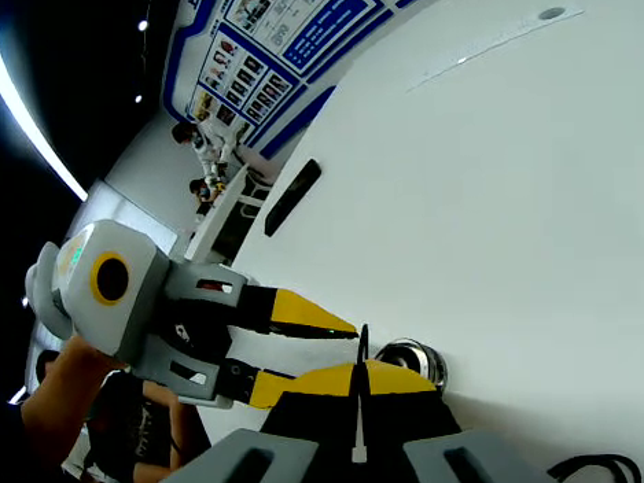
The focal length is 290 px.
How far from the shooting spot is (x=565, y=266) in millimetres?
105

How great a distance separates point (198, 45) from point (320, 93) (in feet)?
4.93

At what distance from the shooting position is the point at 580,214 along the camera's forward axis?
0.11 meters

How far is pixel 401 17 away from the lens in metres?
1.54

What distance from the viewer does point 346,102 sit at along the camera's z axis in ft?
2.07

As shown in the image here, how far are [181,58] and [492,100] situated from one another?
361.2cm

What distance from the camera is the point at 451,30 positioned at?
15.37 inches

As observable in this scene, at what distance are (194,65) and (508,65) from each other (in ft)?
11.44

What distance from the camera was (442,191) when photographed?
211 mm

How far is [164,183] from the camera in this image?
376.2cm

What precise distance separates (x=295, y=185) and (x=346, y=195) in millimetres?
178

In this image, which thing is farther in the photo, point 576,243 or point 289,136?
point 289,136

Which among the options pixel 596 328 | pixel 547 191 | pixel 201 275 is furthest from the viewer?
pixel 201 275

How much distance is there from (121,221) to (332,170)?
4.21 m

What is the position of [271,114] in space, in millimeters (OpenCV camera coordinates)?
(-600, -1404, 3007)

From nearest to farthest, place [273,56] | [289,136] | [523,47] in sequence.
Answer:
[523,47] → [273,56] → [289,136]

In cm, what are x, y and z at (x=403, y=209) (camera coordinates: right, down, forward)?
(7.0, -2.8, 24.4)

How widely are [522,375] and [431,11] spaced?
34.31 inches

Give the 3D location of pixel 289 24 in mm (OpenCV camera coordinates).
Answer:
(-335, -1767, 1893)

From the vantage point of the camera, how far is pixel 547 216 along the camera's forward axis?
0.12 m

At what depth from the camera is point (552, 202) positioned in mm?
125

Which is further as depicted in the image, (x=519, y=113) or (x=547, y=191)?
(x=519, y=113)

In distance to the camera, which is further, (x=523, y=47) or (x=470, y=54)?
(x=470, y=54)
